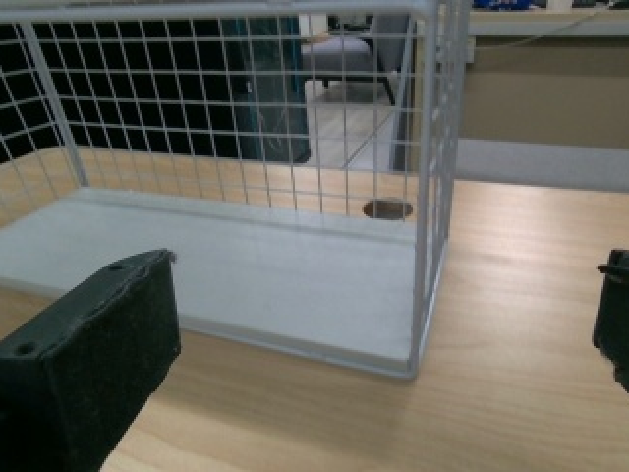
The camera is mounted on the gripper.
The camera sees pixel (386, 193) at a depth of 44.0cm.
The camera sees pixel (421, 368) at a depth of 24.5cm.
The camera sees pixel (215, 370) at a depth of 26.1cm.
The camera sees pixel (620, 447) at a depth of 19.2cm.
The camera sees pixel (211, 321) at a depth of 28.1cm.
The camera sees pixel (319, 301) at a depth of 28.5cm.
